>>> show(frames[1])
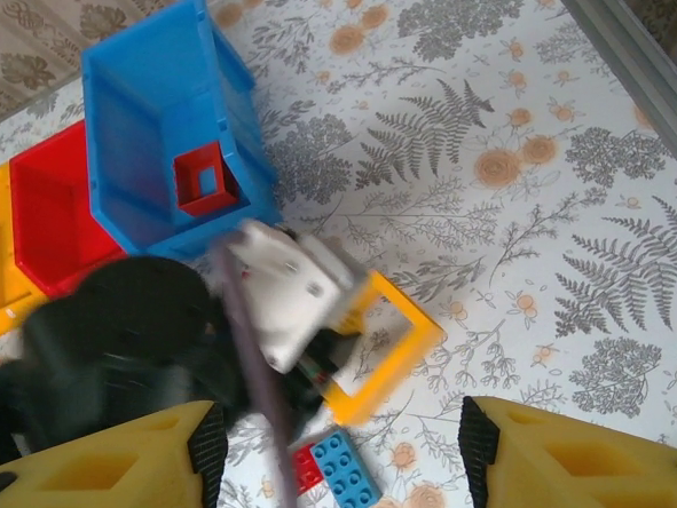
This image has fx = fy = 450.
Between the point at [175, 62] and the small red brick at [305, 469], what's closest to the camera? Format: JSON {"value": "small red brick at [305, 469]"}
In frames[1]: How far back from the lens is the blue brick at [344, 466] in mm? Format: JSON {"value_mm": 374}
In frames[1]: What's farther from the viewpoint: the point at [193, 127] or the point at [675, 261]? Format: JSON {"value": "point at [193, 127]"}
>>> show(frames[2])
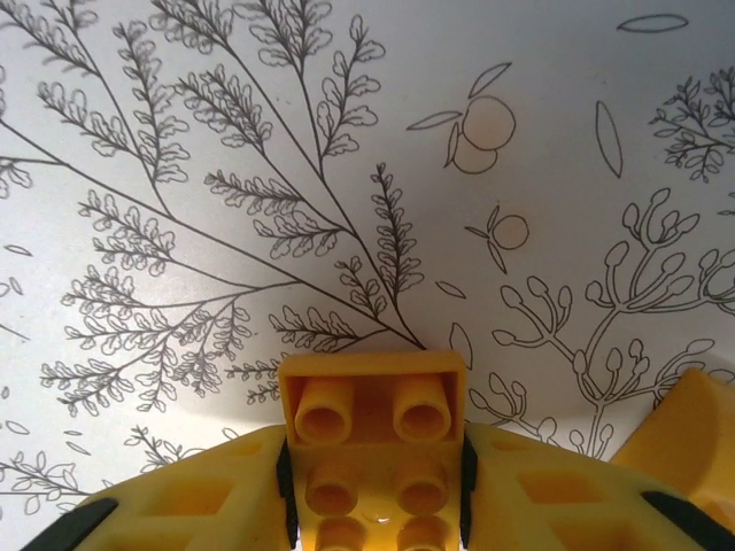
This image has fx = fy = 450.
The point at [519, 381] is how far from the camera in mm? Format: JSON {"value_mm": 96}
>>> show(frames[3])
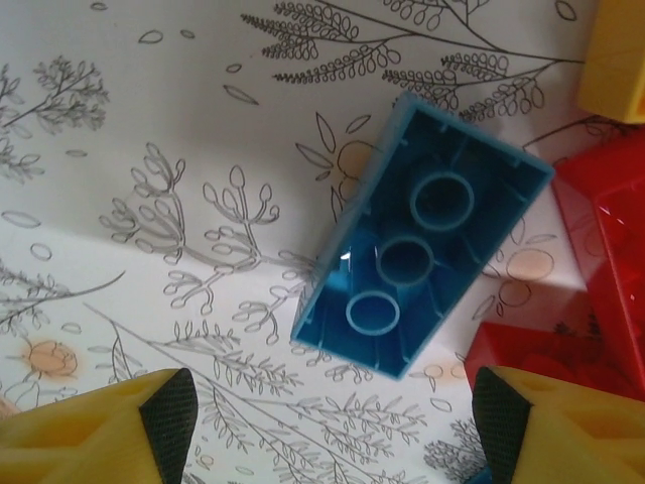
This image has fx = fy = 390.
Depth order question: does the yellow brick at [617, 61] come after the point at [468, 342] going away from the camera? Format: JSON {"value": false}
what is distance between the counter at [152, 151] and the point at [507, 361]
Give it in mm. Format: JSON {"value_mm": 114}
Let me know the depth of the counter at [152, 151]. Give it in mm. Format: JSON {"value_mm": 105}
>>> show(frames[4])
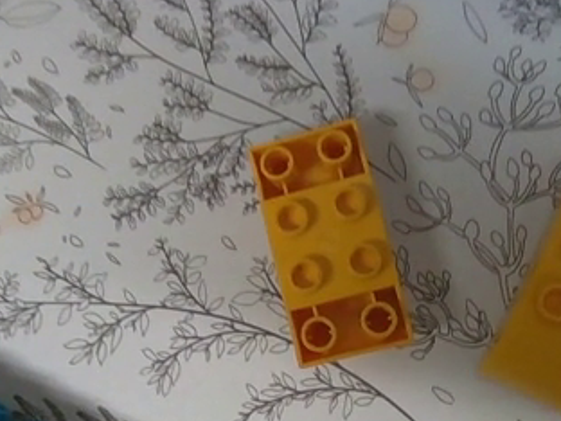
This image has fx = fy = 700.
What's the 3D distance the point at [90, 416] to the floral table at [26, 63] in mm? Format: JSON {"value_mm": 120}
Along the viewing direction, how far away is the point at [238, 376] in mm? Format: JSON {"value_mm": 207}
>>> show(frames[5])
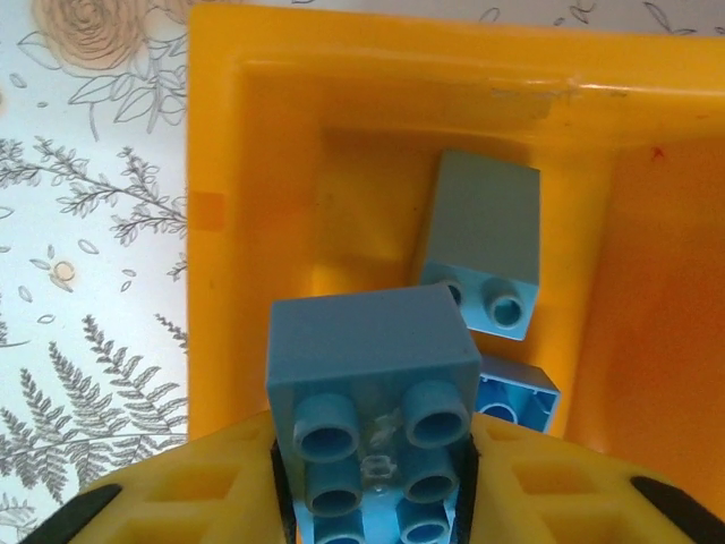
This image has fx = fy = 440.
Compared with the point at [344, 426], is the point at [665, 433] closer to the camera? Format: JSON {"value": false}
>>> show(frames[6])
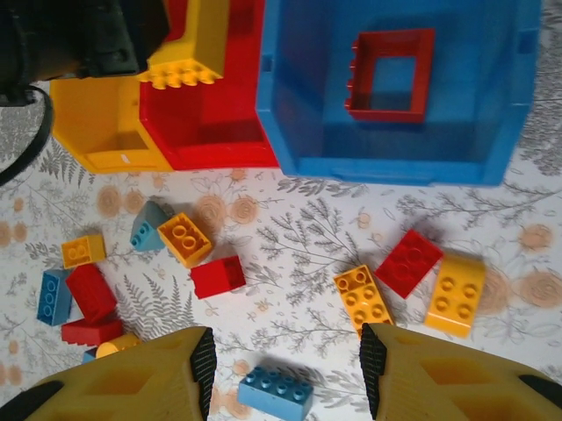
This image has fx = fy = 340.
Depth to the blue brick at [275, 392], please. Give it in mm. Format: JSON {"value_mm": 304}
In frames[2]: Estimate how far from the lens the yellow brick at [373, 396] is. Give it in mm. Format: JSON {"value_mm": 83}
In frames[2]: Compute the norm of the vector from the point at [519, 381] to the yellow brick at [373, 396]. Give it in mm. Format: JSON {"value_mm": 34}
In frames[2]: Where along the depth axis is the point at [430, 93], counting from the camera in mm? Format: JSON {"value_mm": 76}
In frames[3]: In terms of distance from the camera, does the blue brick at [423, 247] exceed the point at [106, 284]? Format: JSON {"value": false}
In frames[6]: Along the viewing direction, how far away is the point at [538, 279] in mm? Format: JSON {"value_mm": 256}
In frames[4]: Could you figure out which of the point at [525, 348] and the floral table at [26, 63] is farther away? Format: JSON {"value": "floral table at [26, 63]"}
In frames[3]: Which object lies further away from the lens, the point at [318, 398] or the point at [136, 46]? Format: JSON {"value": "point at [318, 398]"}
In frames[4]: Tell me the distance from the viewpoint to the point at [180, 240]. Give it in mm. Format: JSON {"value_mm": 218}
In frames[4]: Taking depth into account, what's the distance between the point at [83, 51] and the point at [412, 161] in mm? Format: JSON {"value_mm": 114}
